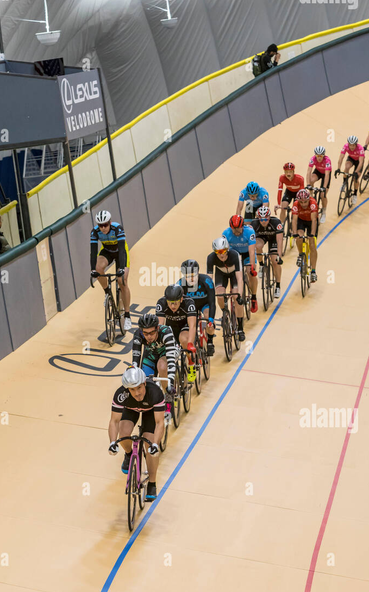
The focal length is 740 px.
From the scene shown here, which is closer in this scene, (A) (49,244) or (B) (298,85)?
(A) (49,244)

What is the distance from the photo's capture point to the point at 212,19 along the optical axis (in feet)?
98.9

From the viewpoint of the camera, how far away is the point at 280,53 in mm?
17985

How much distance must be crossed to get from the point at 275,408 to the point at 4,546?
343 cm

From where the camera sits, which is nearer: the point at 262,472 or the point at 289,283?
the point at 262,472

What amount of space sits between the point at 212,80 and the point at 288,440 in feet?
34.4

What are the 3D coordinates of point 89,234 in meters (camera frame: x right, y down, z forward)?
(-1.52, -0.99, 11.78)

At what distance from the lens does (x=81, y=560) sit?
589 centimetres

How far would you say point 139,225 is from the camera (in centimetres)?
1347

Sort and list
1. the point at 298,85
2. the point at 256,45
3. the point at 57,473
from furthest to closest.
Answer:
the point at 256,45 → the point at 298,85 → the point at 57,473

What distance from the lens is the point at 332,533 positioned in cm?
623

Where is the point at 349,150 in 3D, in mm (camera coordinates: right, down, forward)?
(3094, -2727, 13979)

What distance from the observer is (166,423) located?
707 centimetres

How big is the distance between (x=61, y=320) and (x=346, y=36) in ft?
41.9

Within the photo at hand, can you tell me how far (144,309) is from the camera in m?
11.0

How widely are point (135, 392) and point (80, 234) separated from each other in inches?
231

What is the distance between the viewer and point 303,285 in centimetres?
1129

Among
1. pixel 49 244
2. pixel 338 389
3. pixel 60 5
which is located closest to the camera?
pixel 338 389

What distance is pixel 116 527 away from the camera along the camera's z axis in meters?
6.30

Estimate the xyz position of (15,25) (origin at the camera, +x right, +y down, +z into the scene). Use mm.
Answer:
(-5125, -8206, 22361)

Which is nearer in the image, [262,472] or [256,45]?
[262,472]

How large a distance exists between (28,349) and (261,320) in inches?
130

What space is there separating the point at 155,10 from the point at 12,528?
2678cm
